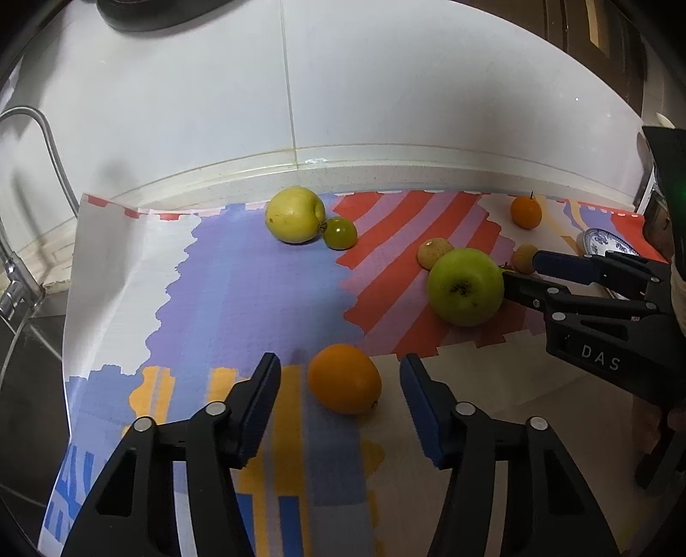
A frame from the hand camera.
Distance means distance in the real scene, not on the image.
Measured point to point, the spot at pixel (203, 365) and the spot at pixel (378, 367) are 108 millimetres apart.
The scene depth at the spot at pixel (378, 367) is 145 millimetres.
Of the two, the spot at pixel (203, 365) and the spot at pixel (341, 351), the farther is the spot at pixel (203, 365).
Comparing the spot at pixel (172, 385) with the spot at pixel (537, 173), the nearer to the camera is the spot at pixel (172, 385).
